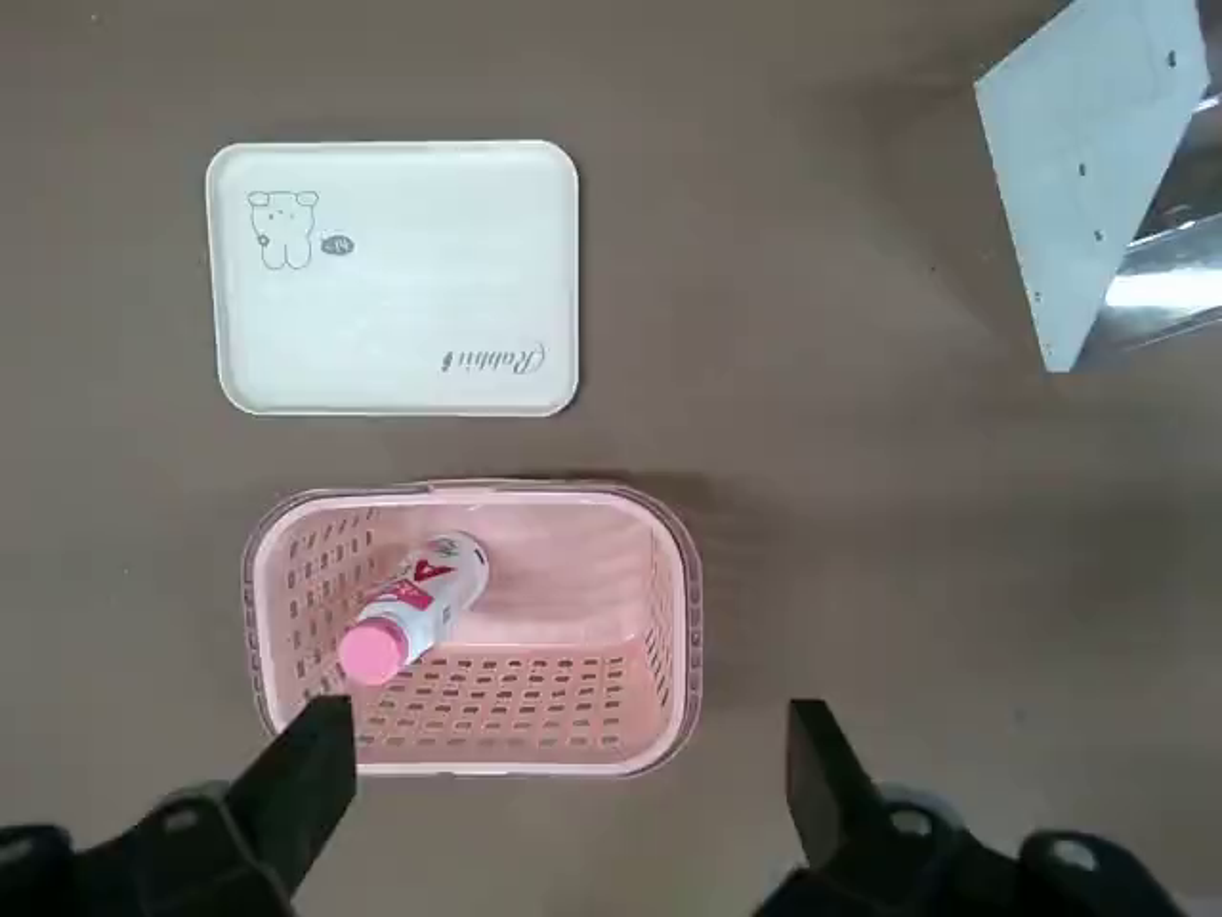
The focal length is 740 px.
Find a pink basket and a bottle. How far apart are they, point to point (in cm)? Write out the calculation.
Pink basket: pixel (569, 667), depth ≈ 62.9 cm
Bottle: pixel (409, 612), depth ≈ 48.7 cm
Difference across the image ≈ 12.2 cm
Depth difference = 62.9 - 48.7 = 14.2 cm
Distance = sqrt(difference across the image^2 + depth difference^2) = sqrt(12.2^2 + 14.2^2) = 18.7 cm
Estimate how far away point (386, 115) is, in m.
0.600
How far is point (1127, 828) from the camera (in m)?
0.664
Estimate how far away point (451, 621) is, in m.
0.540
